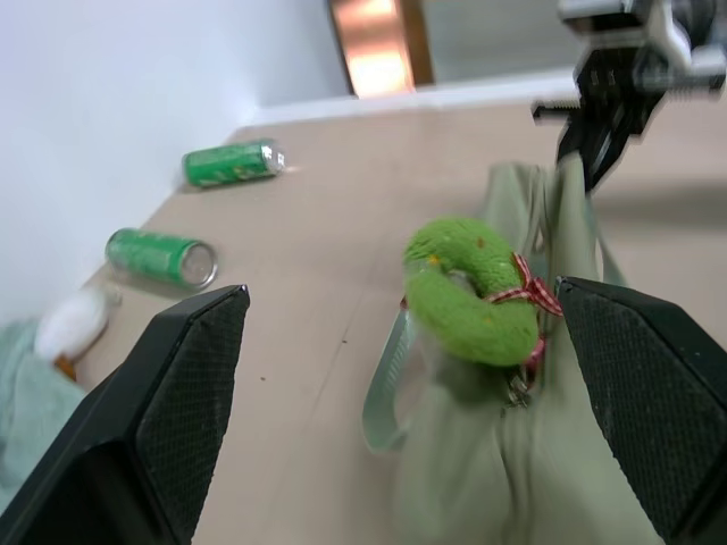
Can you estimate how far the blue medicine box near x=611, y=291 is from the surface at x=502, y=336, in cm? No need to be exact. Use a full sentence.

I don't see the blue medicine box anywhere in the frame.

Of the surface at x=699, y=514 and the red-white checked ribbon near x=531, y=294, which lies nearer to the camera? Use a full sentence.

Checking the surface at x=699, y=514 against the red-white checked ribbon near x=531, y=294, the one with less depth is the surface at x=699, y=514.

